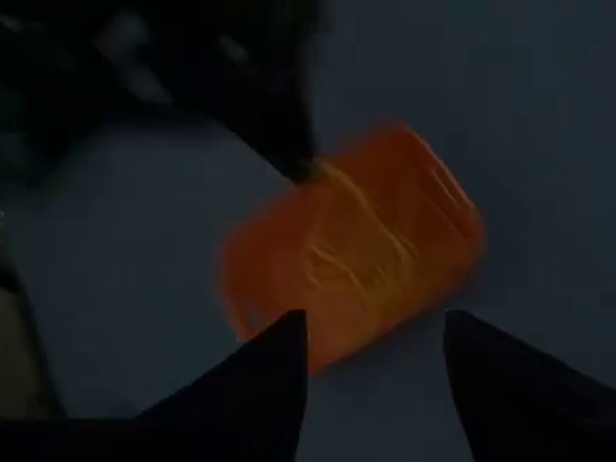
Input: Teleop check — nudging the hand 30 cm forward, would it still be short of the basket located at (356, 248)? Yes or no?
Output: No.
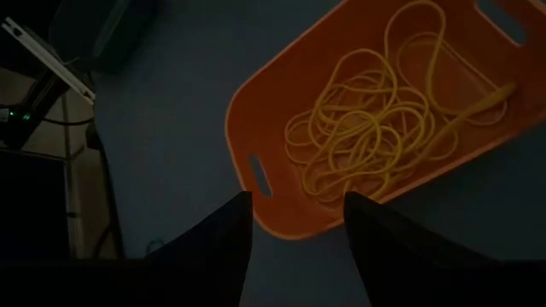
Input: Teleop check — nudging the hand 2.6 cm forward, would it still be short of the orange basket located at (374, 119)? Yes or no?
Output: Yes.
